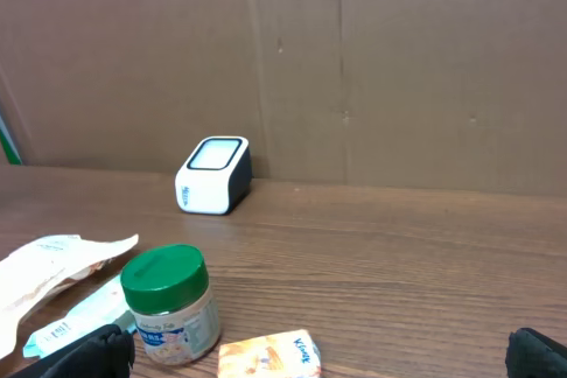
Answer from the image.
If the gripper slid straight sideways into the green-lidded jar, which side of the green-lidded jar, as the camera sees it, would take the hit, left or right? right
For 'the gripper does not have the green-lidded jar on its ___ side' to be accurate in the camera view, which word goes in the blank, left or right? right
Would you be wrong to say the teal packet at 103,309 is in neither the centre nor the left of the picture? yes
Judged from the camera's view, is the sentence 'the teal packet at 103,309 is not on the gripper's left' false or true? false
